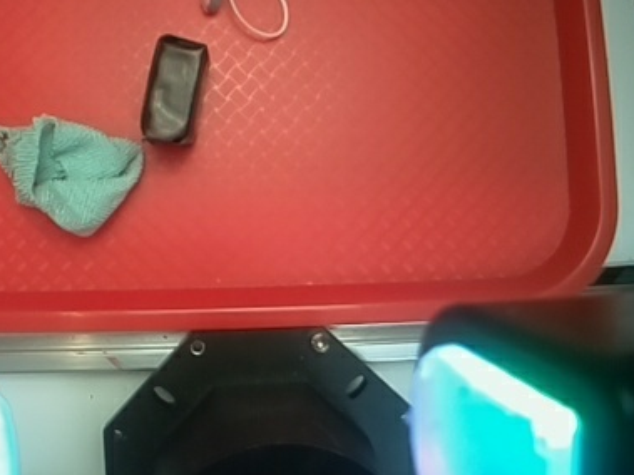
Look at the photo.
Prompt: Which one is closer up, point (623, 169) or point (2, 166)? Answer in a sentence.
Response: That would be point (2, 166).

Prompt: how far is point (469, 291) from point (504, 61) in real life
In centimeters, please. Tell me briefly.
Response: About 12.7 cm, straight-line.

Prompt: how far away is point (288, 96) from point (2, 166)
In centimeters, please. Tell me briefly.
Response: Around 15.4 cm, point to point.

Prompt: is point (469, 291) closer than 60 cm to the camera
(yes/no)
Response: Yes.

